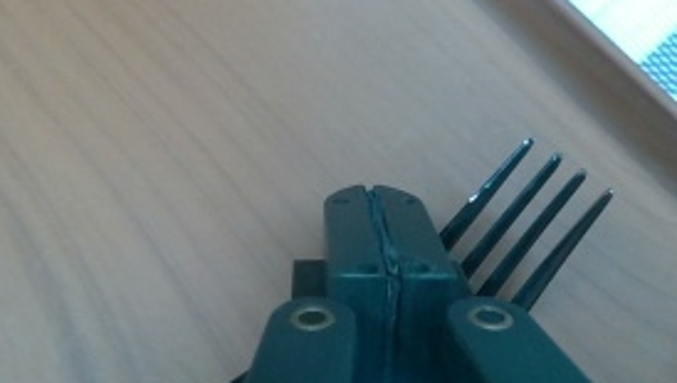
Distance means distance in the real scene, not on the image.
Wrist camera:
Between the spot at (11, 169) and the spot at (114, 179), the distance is 0.023 meters.
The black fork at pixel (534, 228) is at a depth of 0.116 meters.
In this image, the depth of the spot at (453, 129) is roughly 0.122 meters.
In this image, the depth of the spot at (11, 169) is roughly 0.116 meters.
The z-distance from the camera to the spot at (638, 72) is 0.116 meters.
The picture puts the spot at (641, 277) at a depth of 0.114 meters.
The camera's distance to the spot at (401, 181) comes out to 0.119 meters.
